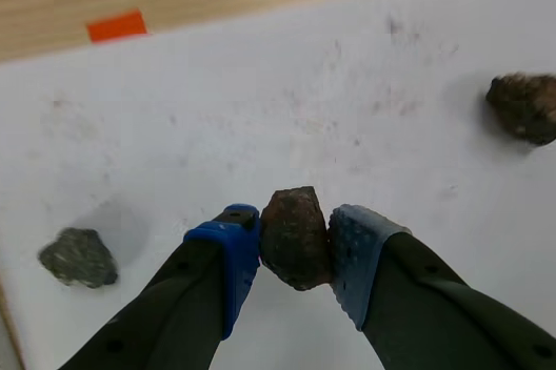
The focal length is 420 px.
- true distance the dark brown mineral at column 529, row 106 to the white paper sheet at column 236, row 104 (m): 0.096
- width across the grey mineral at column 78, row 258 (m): 0.024
